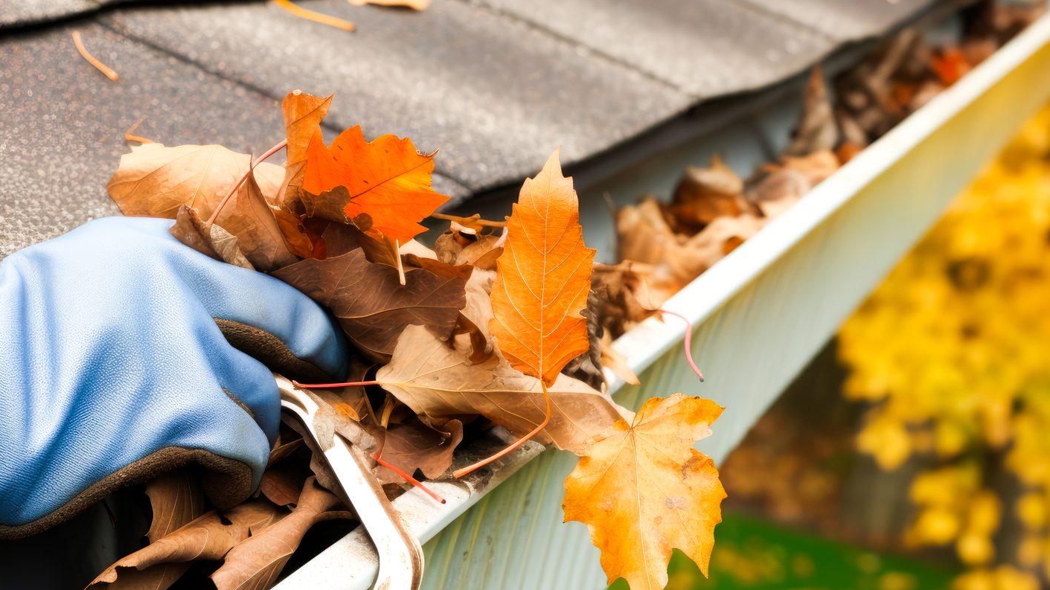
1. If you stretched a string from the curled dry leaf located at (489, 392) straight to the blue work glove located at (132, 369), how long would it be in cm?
about 16.1 centimetres
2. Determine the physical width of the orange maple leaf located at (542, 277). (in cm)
about 3.7 centimetres
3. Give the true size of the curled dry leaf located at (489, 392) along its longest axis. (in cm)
about 10.4 centimetres
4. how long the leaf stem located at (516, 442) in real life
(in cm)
about 5.0 centimetres
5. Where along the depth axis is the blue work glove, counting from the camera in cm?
about 64.2 centimetres
